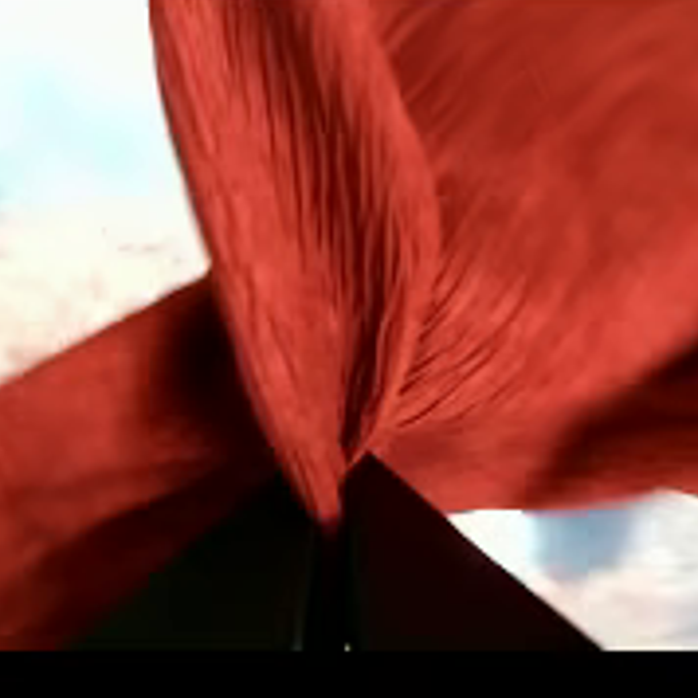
Seen from the camera, the surface at <111, 21> lies at a depth of 15.0 cm.
The distance between the lens and the surface at <143, 233> is 16.7 cm.
Relative to the camera, the surface at <131, 92> sits at a depth of 15.5 cm.
The photo places the surface at <178, 237> at a depth of 16.8 cm.
The distance between the lens and the surface at <52, 166> is 15.9 cm.
The distance between the lens and the surface at <150, 249> is 16.8 cm.
